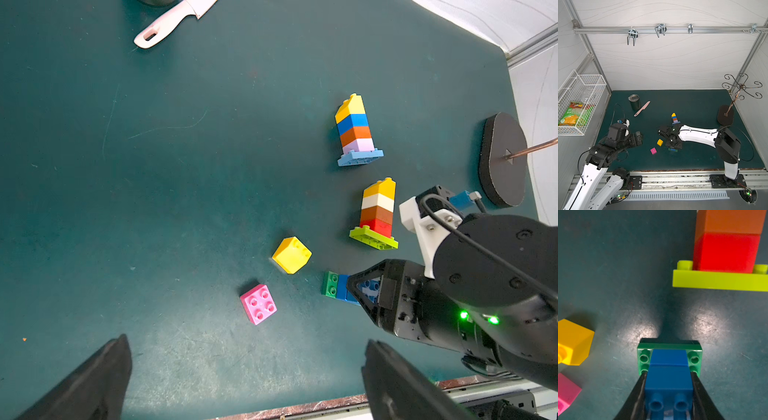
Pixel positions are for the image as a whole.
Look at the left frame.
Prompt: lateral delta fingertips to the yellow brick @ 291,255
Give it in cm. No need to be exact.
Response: right by 5 cm

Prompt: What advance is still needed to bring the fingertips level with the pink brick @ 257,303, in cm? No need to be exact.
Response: 15 cm

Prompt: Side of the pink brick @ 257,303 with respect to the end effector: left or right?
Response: right

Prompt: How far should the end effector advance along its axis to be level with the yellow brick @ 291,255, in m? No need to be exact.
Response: 0.19 m

